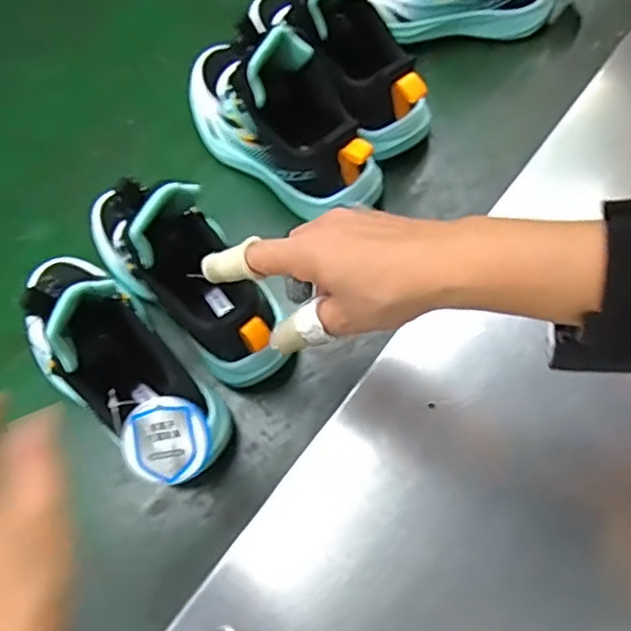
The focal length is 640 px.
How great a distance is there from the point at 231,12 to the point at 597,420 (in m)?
0.522

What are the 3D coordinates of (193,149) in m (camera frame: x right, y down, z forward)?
(-0.112, -0.152, 0.592)

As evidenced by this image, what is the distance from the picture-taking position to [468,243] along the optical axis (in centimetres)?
29.4

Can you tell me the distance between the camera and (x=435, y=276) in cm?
30.3

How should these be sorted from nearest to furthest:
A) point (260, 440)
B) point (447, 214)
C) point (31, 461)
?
point (31, 461)
point (260, 440)
point (447, 214)

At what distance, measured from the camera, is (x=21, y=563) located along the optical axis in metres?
0.247

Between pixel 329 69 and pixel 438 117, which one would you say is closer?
pixel 329 69

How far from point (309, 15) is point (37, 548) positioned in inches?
16.12

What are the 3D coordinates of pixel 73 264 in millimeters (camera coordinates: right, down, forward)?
(-186, -39, 496)

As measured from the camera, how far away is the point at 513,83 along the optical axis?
580 millimetres

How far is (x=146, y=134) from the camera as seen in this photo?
600 mm

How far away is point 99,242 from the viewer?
20.17 inches

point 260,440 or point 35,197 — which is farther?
point 35,197

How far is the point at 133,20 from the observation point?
0.661 metres

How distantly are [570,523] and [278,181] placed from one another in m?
0.397

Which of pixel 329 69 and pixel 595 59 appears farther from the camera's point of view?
pixel 595 59

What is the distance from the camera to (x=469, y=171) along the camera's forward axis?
54.3 cm

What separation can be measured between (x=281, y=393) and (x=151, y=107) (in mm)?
316

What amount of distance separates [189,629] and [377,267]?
378 millimetres

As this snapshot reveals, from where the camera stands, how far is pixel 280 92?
0.492m

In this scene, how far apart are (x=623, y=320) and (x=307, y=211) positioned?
281 millimetres

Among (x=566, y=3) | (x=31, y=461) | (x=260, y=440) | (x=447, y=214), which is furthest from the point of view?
(x=566, y=3)

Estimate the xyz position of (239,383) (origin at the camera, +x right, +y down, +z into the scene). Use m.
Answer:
(-0.055, 0.049, 0.465)
